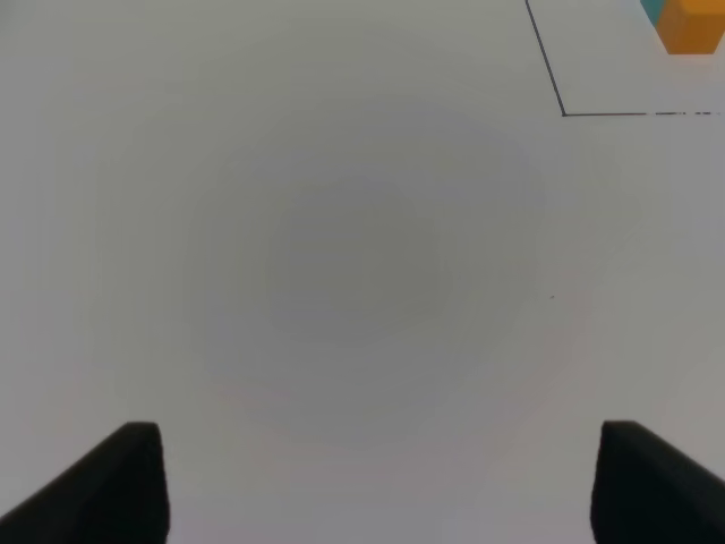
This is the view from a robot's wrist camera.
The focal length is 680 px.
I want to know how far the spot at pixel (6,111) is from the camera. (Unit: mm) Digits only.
508

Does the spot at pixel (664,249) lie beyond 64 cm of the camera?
no

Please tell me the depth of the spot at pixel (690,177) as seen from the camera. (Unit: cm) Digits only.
50.0

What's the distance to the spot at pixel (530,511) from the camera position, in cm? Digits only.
34.3

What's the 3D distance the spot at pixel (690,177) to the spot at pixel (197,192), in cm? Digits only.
35.0

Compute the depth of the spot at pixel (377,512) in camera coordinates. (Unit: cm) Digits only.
33.9

